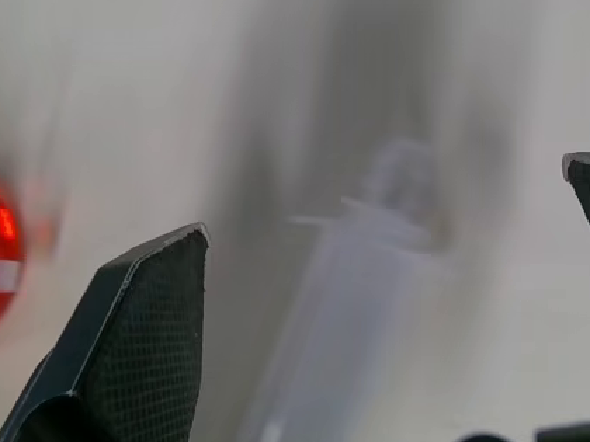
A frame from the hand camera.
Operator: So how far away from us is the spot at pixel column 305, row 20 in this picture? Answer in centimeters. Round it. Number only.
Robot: 21
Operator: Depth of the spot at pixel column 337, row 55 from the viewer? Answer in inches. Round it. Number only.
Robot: 8
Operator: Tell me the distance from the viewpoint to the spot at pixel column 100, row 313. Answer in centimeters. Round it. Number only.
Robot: 7
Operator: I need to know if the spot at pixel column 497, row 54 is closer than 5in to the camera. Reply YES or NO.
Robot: NO
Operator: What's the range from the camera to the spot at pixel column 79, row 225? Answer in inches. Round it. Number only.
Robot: 9
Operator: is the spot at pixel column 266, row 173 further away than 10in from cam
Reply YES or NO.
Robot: NO
